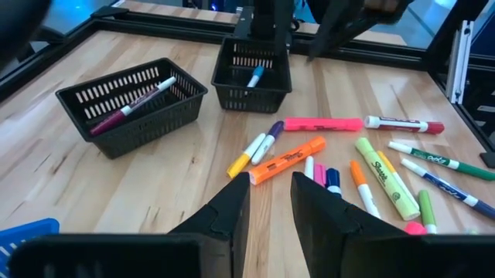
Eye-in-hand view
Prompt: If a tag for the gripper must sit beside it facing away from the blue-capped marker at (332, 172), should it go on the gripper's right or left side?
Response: Left

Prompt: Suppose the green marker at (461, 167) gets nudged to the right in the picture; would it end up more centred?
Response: No

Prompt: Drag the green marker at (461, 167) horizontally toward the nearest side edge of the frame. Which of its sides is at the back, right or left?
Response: Left

